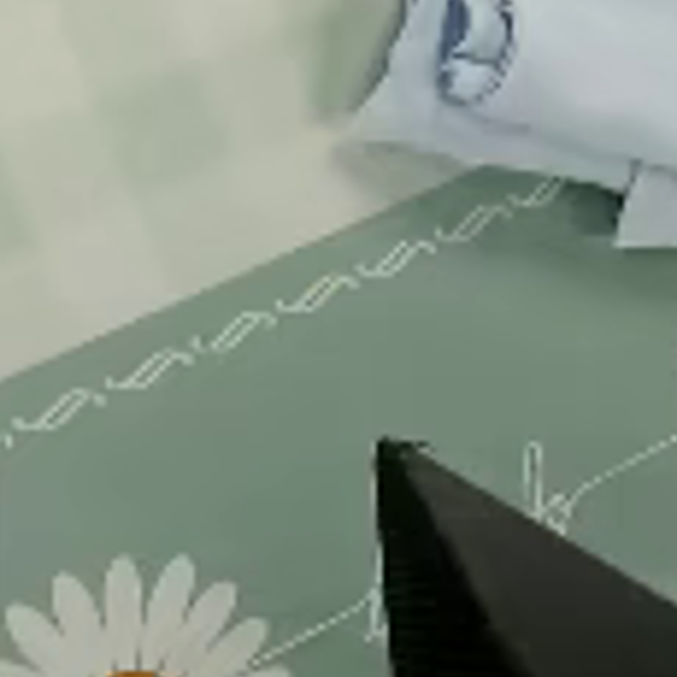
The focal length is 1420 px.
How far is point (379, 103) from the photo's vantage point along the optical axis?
52.0 centimetres

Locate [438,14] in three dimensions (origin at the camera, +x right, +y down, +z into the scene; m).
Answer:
(0.037, -0.119, 0.521)

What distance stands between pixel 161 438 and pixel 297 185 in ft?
0.34

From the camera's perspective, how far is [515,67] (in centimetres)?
50.4

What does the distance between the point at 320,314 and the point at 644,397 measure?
0.14 meters

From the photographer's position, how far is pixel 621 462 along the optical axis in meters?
0.57

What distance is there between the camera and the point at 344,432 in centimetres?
52.1

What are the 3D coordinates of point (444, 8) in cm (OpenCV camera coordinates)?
(3.9, -12.2, 52.2)

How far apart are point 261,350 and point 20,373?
8.7 cm

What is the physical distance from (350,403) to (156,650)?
11.2 centimetres

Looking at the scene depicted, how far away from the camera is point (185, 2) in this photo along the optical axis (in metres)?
0.49

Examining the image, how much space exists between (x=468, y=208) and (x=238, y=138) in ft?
0.31

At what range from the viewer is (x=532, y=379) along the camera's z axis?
1.805ft

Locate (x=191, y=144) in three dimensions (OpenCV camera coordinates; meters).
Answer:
(-0.052, -0.069, 0.496)

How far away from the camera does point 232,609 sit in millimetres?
508

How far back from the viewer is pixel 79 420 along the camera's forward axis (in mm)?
484

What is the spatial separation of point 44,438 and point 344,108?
0.531 feet

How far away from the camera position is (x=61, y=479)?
482 mm
